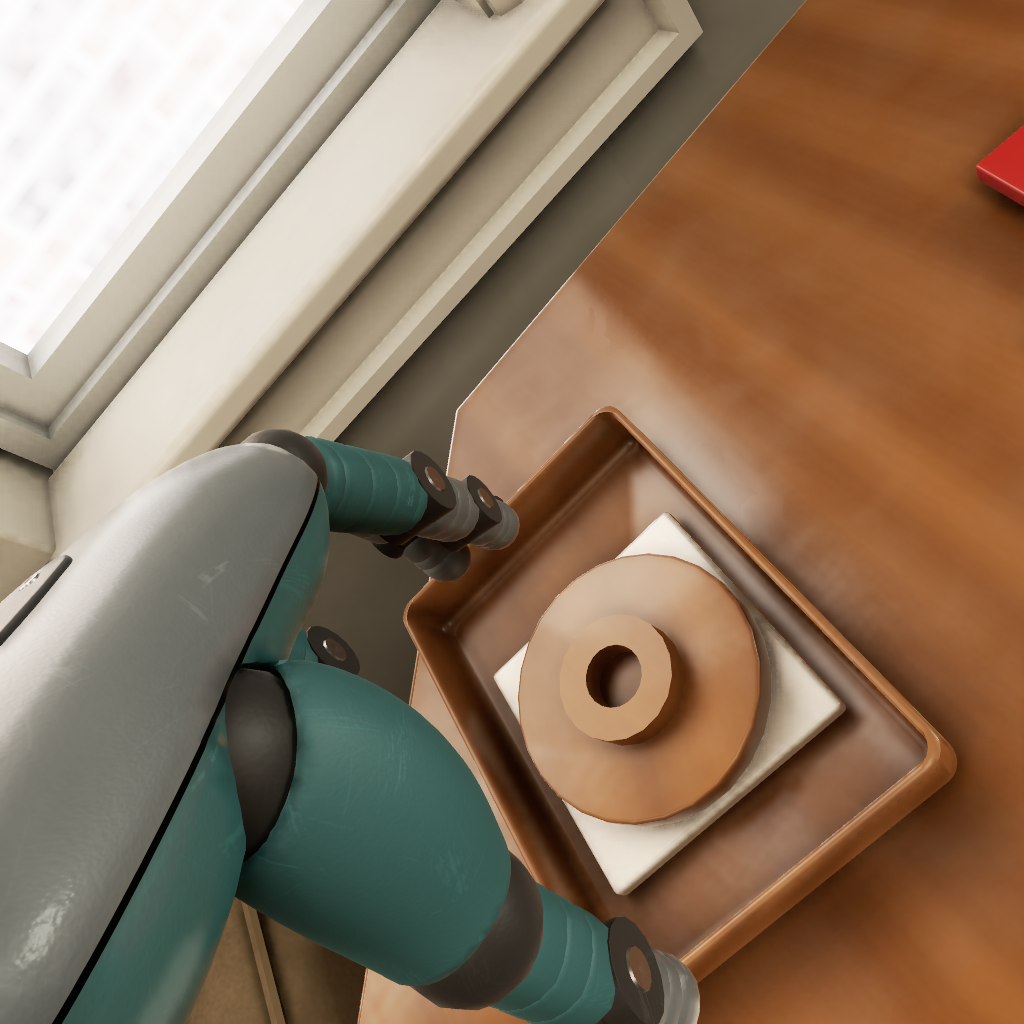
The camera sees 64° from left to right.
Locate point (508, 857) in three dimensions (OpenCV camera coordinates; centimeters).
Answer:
(0.0, 4.9, 11.6)

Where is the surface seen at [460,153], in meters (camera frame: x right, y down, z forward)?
(-0.030, -0.205, 0.472)

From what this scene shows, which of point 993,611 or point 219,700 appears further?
point 993,611

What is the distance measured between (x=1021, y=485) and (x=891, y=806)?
0.11 m

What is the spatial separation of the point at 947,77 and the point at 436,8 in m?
0.32

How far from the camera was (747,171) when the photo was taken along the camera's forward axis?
0.38 m

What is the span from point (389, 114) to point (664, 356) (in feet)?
0.86

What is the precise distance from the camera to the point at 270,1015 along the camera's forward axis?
0.46 meters

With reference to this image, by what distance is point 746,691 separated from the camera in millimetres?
266

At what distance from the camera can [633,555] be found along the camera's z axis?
310 millimetres

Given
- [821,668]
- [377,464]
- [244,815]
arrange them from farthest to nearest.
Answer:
1. [821,668]
2. [377,464]
3. [244,815]

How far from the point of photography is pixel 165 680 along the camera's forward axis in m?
0.09

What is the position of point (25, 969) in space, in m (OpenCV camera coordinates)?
(-0.038, 0.035, 0.064)

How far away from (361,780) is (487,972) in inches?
1.47

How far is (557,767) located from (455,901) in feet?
0.65

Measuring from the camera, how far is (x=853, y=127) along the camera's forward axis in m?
0.35

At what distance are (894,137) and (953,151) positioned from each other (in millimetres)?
27

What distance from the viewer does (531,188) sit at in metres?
0.53

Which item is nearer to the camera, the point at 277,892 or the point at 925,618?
the point at 277,892

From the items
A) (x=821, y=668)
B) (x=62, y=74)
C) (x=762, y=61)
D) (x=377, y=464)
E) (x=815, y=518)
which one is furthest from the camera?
(x=62, y=74)

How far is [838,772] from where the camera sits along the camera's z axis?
26.0cm

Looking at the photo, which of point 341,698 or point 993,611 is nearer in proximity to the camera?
point 341,698

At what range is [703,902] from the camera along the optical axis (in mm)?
270
